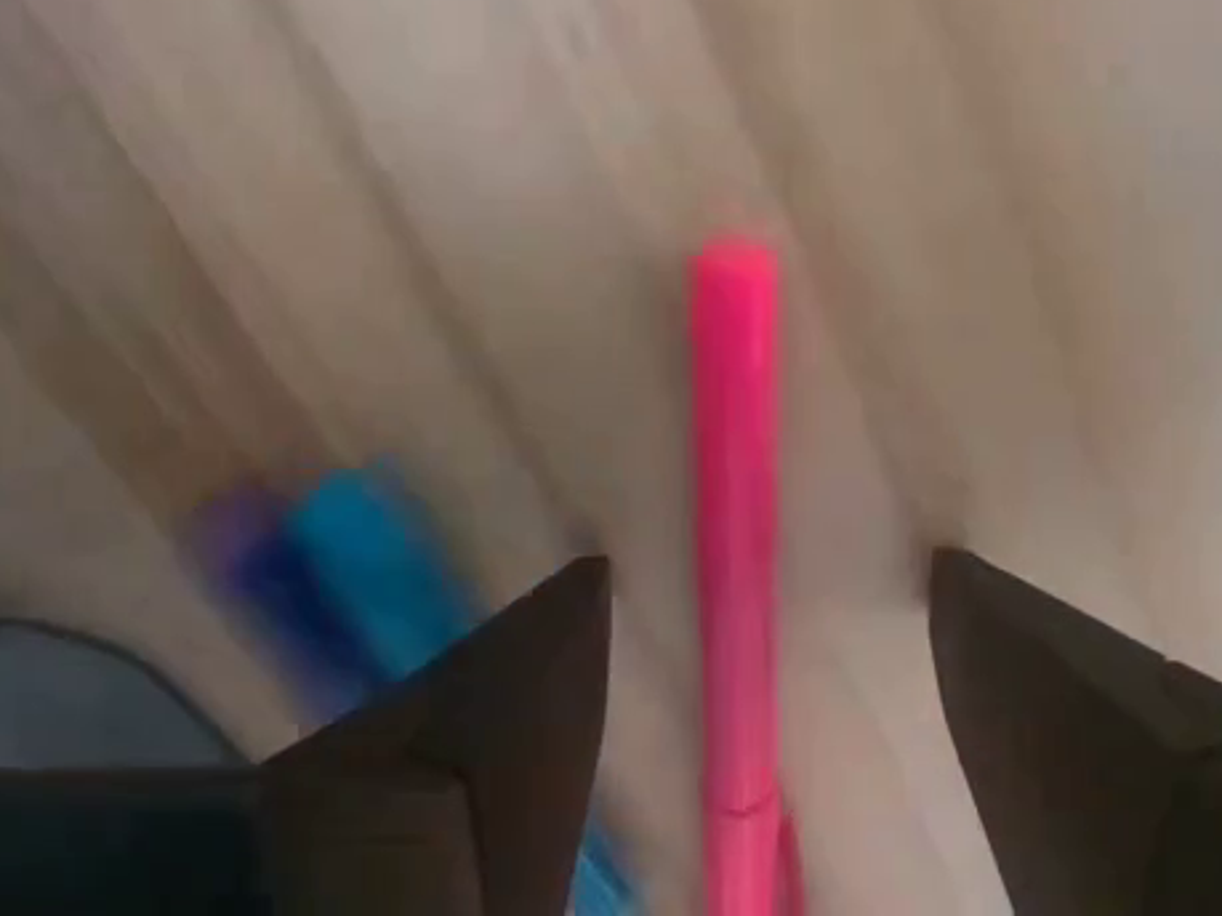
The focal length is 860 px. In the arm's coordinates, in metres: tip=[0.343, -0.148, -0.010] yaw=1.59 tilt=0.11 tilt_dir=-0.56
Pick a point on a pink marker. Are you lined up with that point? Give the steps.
Pink marker: at (736, 491)
Where the gripper would land: (779, 588)
Gap right in the image ≈ -0.006 m
Gap up in the image ≈ 0.015 m
Image right, in the arm's axes = (cos(yaw), sin(yaw)) = (cos(1.59), sin(1.59)) = (-0.019, 1.000)
Image up, in the arm's axes = (-sin(yaw), cos(yaw)) = (-1.000, -0.019)
Move = gap right × image right + gap up × image up = -0.006 × (-0.019, 1.000) + 0.015 × (-1.000, -0.019) = (-0.015, -0.006) m
New position = tip + move = (0.343, -0.148) + (-0.015, -0.006) = (0.328, -0.154) m
Length of the move = √((-0.015)² + (-0.006)²) = 0.016 m
Lined up (within 0.02 m)? 0.016 < 0.02, so yes
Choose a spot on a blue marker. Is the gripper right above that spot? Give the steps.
Blue marker: at (358, 584)
Where the gripper would land: (779, 588)
Gap right in the image ≈ -0.053 m
Gap up in the image ≈ 0.001 m
Image right, in the arm's axes = (cos(yaw), sin(yaw)) = (cos(1.59), sin(1.59)) = (-0.019, 1.000)
Image up, in the arm's axes = (-sin(yaw), cos(yaw)) = (-1.000, -0.019)
Move = gap right × image right + gap up × image up = -0.053 × (-0.019, 1.000) + 0.001 × (-1.000, -0.019) = (0.000, -0.053) m
New position = tip + move = (0.343, -0.148) + (0.000, -0.053) = (0.343, -0.201) m
Length of the move = √(0.000² + (-0.053)²) = 0.053 m
Lined up (within 0.02 m)? 0.053 ≥ 0.02, so no
